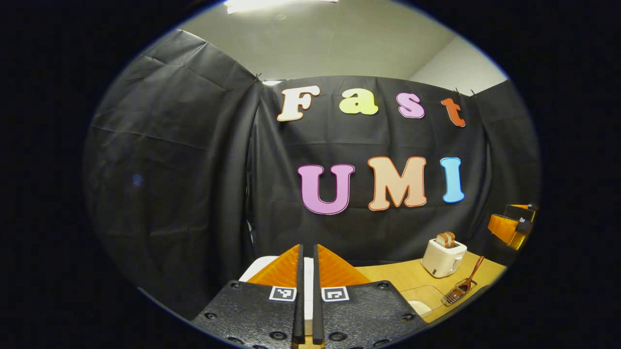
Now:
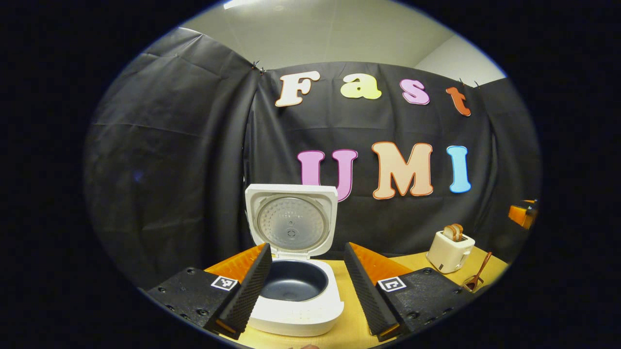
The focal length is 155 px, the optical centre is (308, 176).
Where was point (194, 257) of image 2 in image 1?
[199, 263]
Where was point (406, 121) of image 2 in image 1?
[401, 136]
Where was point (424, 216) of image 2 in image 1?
[418, 225]
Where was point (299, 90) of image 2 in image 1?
[299, 105]
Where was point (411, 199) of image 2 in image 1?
[405, 210]
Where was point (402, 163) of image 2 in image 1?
[396, 176]
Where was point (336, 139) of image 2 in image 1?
[335, 154]
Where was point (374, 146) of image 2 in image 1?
[370, 161]
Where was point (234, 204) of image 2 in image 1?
[237, 214]
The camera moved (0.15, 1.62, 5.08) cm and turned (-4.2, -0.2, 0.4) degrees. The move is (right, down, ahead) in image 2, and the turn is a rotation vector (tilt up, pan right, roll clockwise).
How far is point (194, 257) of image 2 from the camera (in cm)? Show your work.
Match in image 1: (199, 263)
Lens distortion: too large to triangulate
Depth by eye ≈ 47.1 cm
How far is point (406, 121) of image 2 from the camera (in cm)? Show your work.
Match in image 1: (401, 136)
Lens distortion: too large to triangulate
Depth by eye ≈ 65.4 cm
